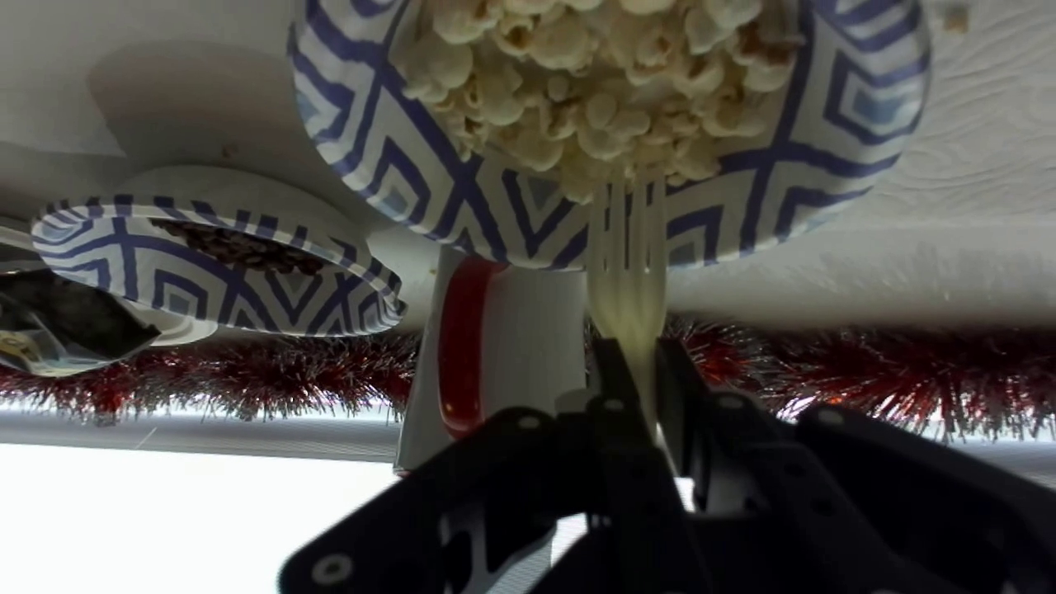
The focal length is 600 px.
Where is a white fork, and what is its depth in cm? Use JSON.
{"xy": [629, 298], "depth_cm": 17.2}
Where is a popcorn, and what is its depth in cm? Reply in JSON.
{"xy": [569, 90], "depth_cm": 17.1}
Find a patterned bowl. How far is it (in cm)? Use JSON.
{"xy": [487, 197], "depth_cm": 20.6}
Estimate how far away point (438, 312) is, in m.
0.267
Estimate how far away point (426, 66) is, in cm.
15.7
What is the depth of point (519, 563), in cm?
11.5
